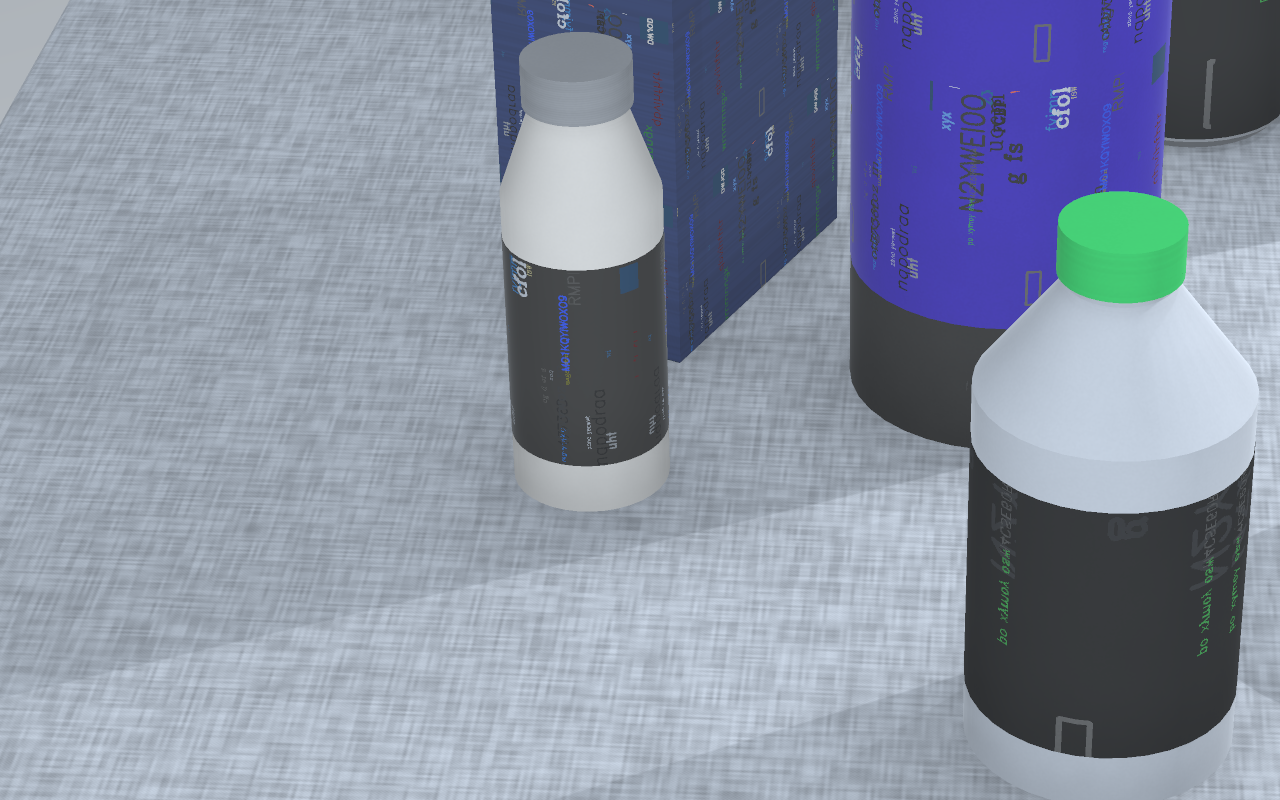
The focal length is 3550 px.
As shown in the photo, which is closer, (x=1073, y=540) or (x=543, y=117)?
(x=1073, y=540)

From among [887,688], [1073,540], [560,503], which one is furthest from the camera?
[560,503]

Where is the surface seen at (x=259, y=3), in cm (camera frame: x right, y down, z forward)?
(-13.6, -14.2, 127.1)

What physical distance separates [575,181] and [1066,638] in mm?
188

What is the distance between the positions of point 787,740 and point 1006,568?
8.3 centimetres

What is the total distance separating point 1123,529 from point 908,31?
184mm

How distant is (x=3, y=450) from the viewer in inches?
40.18

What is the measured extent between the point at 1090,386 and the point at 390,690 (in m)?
0.21

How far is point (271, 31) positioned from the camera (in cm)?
125.1

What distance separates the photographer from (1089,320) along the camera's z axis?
0.82 metres

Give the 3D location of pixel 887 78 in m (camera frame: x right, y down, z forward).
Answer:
(0.067, -0.087, 0.964)

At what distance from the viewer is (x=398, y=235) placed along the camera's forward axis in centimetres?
112.3

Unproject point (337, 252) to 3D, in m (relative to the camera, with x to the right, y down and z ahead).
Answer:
(-0.095, -0.046, 1.114)

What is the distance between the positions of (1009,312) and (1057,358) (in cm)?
16.0

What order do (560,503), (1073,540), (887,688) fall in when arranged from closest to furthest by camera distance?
1. (1073,540)
2. (887,688)
3. (560,503)

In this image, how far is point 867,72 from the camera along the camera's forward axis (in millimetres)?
974

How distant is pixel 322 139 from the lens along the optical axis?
46.46 inches

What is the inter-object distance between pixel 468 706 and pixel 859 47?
0.703 ft

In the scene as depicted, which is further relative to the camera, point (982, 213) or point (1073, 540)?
point (982, 213)

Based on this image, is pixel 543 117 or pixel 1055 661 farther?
pixel 543 117

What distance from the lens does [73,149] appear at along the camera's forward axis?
1179 millimetres

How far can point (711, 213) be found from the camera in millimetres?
1044

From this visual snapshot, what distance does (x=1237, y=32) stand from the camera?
1134mm
